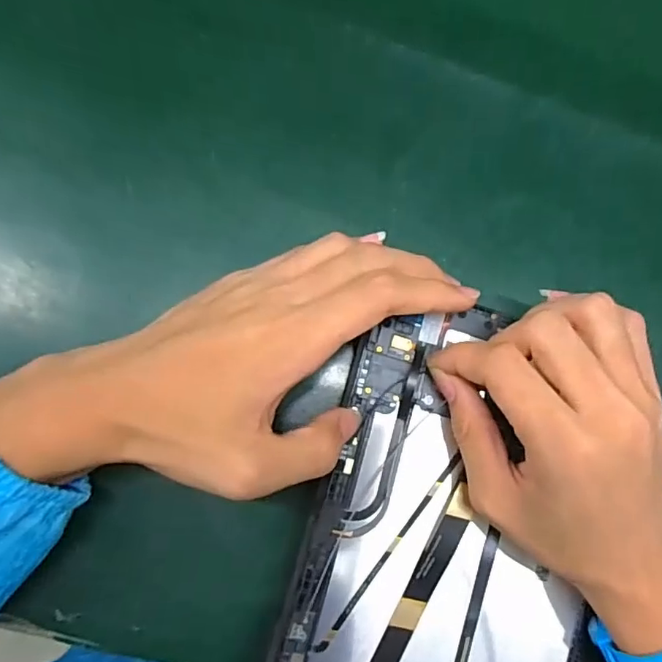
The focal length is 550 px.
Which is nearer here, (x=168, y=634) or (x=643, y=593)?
(x=643, y=593)

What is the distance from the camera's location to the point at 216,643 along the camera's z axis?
27.5cm

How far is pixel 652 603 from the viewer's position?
220 mm

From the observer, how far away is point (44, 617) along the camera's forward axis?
277 millimetres

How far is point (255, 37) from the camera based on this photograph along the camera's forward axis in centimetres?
32.4

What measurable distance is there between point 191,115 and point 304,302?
13.4 centimetres

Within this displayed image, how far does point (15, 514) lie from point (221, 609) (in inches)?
4.33

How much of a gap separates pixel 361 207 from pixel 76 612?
0.837ft

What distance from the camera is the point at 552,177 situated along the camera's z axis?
31.9 cm

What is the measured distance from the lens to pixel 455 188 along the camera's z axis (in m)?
0.32

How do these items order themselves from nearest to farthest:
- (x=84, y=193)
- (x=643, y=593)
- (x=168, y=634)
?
(x=643, y=593)
(x=168, y=634)
(x=84, y=193)

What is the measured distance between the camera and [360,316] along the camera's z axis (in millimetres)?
241

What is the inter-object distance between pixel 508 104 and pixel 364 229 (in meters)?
0.11

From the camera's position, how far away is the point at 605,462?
0.20 metres

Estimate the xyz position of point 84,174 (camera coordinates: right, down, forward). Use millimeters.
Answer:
(-125, -79, 317)

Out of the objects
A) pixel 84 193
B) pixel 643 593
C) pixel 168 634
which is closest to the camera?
pixel 643 593

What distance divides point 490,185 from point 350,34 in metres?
0.11

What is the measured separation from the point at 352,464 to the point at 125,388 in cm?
10.8

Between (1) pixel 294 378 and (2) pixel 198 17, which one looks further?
(2) pixel 198 17

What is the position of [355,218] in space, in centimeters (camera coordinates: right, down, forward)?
(1.5, -6.0, 31.1)

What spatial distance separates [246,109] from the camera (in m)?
0.32

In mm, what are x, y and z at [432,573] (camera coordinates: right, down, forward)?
(51, 122, 258)

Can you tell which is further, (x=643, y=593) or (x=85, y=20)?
(x=85, y=20)
